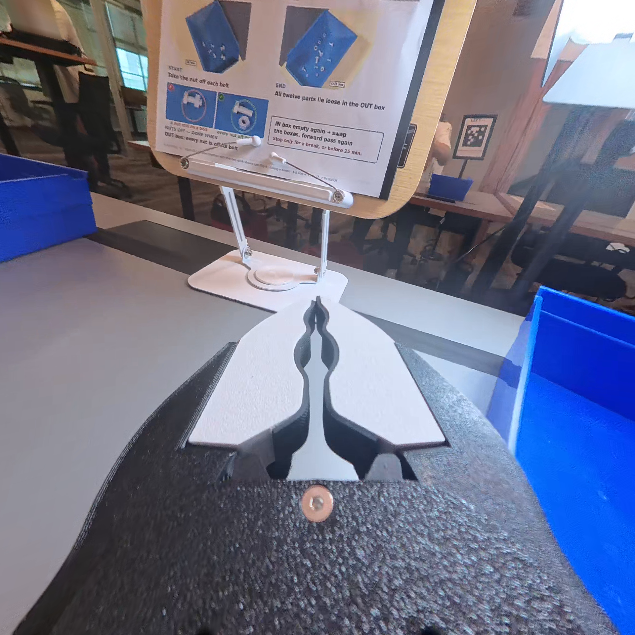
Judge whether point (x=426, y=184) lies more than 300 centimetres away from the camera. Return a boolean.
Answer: False
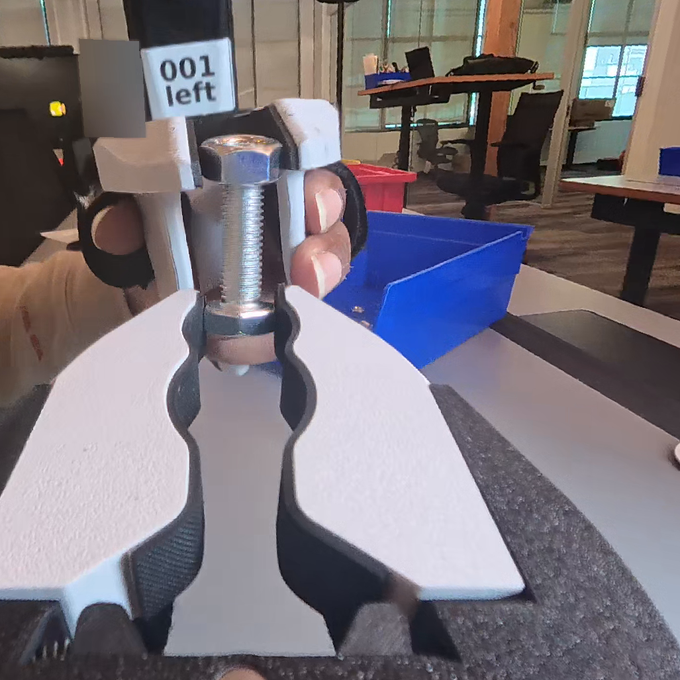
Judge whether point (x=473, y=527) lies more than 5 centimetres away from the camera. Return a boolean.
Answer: True
